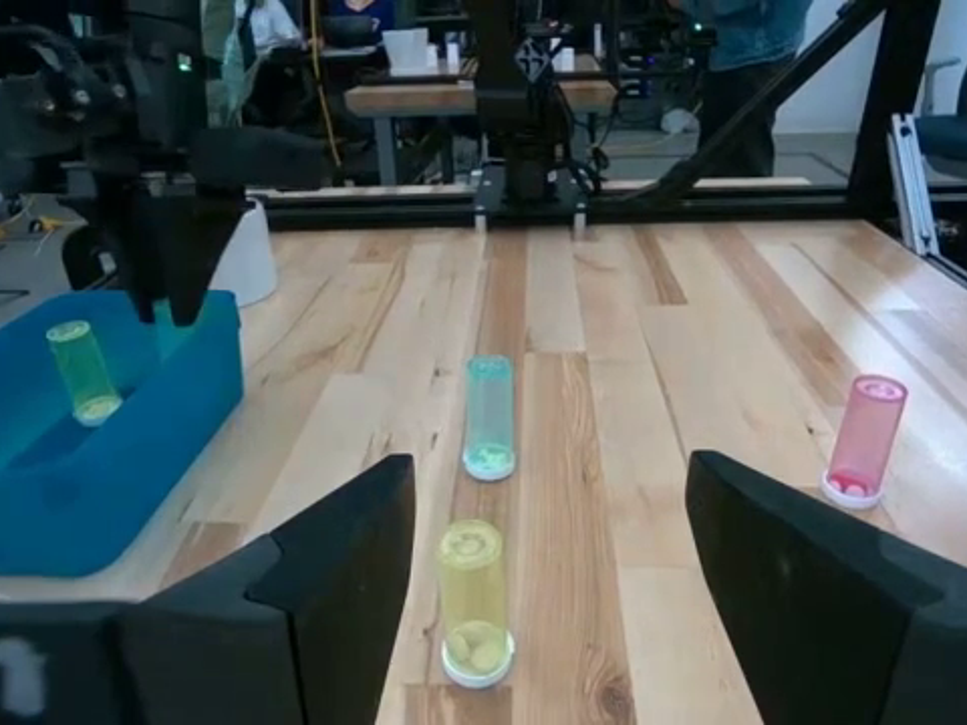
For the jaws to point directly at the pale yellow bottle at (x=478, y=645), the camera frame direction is down.
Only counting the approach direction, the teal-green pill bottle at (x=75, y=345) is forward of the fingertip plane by 261 millimeters.
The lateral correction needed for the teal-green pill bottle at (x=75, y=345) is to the left.
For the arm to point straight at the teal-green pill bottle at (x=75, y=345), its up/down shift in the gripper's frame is 59 millimeters down.
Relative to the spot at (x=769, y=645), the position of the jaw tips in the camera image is higher.
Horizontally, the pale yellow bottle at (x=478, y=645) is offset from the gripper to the left.
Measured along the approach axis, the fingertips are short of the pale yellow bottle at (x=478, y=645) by 92 millimeters.
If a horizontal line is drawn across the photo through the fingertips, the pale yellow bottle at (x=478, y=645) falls below it.
